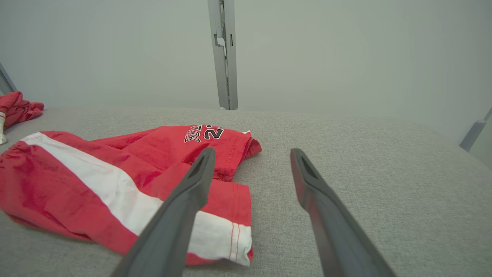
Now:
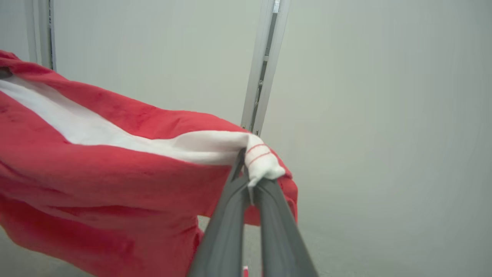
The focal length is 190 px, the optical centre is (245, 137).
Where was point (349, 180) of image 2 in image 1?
[334, 67]
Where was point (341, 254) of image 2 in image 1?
[336, 119]
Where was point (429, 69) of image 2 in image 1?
out of view
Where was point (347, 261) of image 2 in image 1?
[343, 121]
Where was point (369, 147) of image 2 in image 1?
[350, 25]
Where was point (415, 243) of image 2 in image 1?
[402, 113]
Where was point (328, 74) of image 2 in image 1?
out of view
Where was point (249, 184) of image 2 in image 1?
moved
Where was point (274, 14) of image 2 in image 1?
out of view
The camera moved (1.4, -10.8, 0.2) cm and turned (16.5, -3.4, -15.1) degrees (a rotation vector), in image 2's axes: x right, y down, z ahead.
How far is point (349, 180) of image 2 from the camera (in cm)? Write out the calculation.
Same point in image 1: (334, 67)
Lens distortion: small
Without the rotation = (334, 67) rotated by (-16.5, 3.4, 15.1) degrees = (352, 149)
Disparity in y = 149 - 180 = -31 px
Pixels from centre = 149 - 137 = 12 px
Depth = (focal length * move down - pixels from centre * move ahead) / disparity = (190 * (-10.8) - 12 * 0.2) / (-31) = (-2052 - 2.4) / (-31) = -2054.4 / (-31) = 66.3 cm
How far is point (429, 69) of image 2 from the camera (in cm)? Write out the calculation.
Same point in image 1: out of view, so can't triangulate
Depth: about 52.1 cm
